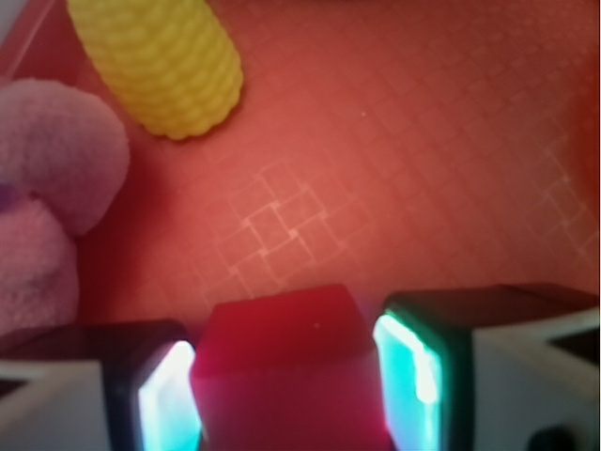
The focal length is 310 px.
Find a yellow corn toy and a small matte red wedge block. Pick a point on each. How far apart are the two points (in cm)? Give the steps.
Yellow corn toy: pixel (160, 61), depth ~ 5.8 cm
Small matte red wedge block: pixel (282, 376), depth ~ 4.5 cm
Gap in the image plane ~ 5.9 cm
Depth gap = 5.8 - 4.5 = 1.3 cm
Total distance = sqrt(gap in the image plane**2 + depth gap**2) = sqrt(5.9**2 + 1.3**2) = 6.0 cm
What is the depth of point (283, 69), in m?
0.084
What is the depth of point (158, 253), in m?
0.076
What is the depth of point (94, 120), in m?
0.061
